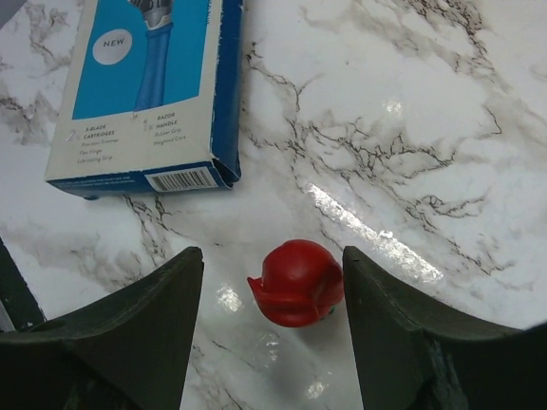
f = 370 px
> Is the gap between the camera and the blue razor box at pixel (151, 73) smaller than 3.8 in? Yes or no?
no
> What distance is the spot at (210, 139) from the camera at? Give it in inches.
7.7 in
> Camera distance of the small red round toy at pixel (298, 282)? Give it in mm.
140 mm
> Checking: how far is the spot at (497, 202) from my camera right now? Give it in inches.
6.7 in
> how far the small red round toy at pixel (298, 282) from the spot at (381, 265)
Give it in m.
0.058 m
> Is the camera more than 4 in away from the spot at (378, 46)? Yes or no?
yes
